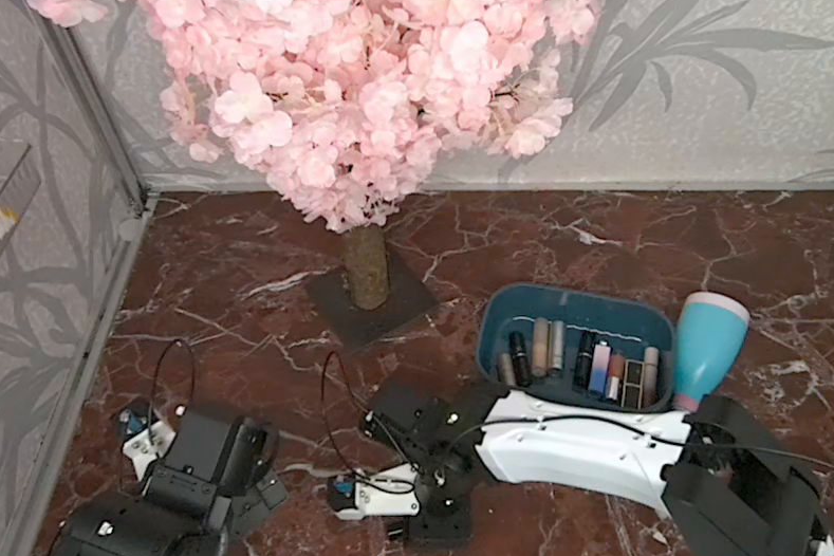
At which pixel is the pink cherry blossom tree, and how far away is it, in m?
(412, 2), 0.675 m
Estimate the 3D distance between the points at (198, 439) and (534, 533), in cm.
45.9
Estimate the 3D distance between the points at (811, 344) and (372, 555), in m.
0.639
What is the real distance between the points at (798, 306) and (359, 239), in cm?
62.0
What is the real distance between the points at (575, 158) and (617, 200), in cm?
9.4
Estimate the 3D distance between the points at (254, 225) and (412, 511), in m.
0.573
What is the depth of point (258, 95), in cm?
58.0
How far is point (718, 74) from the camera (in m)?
1.125
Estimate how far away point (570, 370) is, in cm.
101.5
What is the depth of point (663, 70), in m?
1.121
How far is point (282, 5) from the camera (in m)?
0.541
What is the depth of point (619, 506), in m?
0.911
